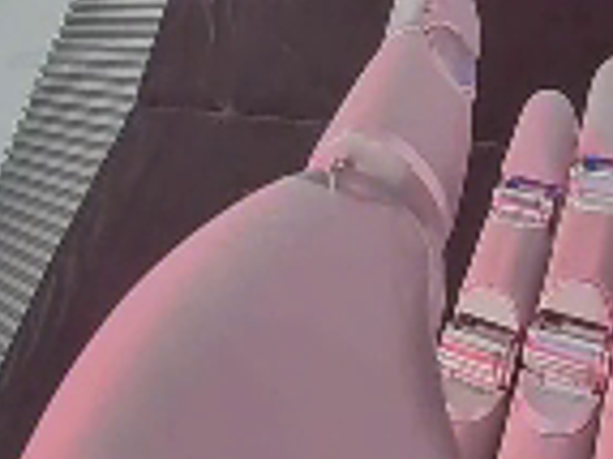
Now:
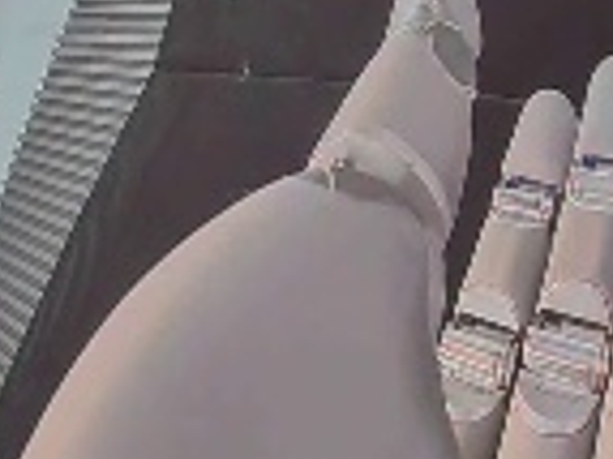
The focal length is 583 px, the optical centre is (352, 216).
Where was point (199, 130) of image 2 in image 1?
[178, 166]
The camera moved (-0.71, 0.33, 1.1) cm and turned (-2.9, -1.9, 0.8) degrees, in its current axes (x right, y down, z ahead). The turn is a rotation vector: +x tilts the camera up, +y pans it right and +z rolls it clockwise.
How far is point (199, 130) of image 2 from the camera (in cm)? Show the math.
Same point in image 1: (178, 166)
Lens distortion: too large to triangulate
Depth by eye ≈ 109.7 cm
